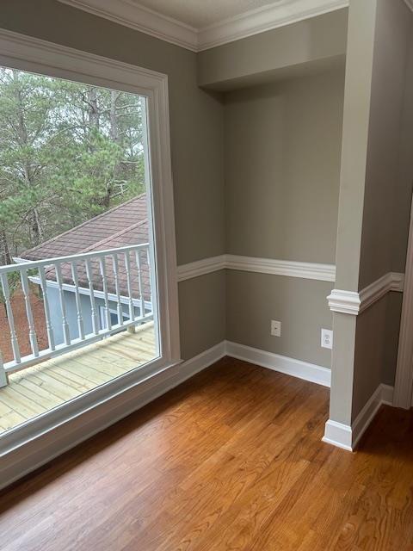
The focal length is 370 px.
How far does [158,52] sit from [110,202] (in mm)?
948

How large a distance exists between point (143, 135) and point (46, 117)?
54 cm

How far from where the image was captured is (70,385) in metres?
2.68

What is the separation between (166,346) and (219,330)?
24.1 inches

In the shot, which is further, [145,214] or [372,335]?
[145,214]

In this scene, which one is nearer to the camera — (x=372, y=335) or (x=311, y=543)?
(x=311, y=543)

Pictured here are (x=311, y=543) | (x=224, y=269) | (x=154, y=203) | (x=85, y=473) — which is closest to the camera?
(x=311, y=543)

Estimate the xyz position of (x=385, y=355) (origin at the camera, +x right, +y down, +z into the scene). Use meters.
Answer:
(1.13, 0.50, 2.36)

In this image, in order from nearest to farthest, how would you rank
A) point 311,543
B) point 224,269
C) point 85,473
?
1. point 311,543
2. point 85,473
3. point 224,269

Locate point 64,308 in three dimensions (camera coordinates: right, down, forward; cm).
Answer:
(-110, 26, 288)

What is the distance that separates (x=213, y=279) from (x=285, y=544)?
180 centimetres

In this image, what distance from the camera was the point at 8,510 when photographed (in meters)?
1.67

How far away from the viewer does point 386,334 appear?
2330 millimetres

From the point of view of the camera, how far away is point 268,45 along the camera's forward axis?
7.14 feet

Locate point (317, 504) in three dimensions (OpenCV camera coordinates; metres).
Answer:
(0.49, 1.01, 1.65)

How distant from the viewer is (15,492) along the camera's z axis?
5.79ft

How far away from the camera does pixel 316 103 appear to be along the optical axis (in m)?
2.33

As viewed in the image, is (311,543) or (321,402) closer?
(311,543)

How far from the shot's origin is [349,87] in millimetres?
1674

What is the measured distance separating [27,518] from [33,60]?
2031mm

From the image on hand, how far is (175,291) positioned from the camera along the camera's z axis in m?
2.60

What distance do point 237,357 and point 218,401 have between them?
25.6 inches

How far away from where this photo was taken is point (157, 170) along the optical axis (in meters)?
2.32
